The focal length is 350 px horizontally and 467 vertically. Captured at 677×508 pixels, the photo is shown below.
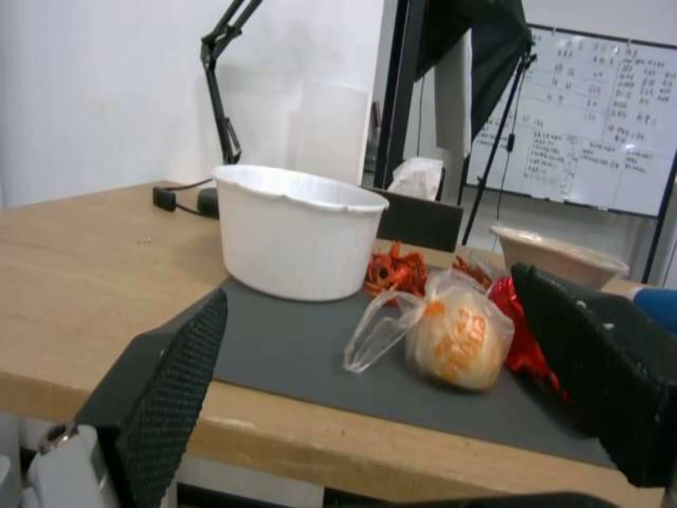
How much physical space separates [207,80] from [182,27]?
0.150 m

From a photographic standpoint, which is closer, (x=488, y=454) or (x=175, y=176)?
(x=488, y=454)

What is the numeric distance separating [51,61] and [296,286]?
859 millimetres

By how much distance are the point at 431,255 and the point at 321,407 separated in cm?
49.7

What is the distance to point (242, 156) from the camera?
83.0cm

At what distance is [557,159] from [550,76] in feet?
1.440

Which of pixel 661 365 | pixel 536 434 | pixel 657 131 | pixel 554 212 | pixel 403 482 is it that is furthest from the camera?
pixel 554 212

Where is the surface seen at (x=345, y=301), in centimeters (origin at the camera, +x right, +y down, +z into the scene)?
(0.9, 3.6, 40.4)

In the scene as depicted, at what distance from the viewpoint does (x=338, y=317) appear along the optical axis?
36.2cm

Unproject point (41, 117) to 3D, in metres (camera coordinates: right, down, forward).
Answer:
(-0.731, -0.266, 0.831)

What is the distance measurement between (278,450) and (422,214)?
57.8cm

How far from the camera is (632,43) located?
229.3 cm

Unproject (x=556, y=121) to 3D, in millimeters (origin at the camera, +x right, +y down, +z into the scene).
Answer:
(1550, -744, 2414)

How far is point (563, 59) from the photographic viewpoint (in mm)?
2326

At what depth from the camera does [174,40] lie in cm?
78.4

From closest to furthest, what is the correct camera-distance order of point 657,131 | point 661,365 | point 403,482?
point 661,365 < point 403,482 < point 657,131

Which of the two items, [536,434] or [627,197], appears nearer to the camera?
[536,434]

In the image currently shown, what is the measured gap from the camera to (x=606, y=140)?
7.956 ft

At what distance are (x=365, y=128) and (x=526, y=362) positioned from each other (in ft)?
1.812

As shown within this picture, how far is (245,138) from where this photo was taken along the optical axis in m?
0.820

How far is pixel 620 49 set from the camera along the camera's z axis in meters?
2.301

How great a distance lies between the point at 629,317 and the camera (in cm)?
7.9
